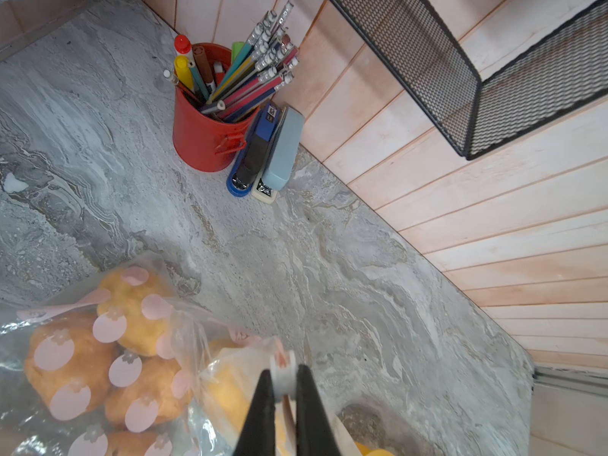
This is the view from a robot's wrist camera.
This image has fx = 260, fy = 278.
Point (567, 293) sits four hundred eighty millimetres from the camera.
From the lens, point (550, 222) is about three hundred ninety-seven millimetres away.
The direct distance between point (550, 222) and point (2, 102) works out to seven hundred eighteen millimetres.
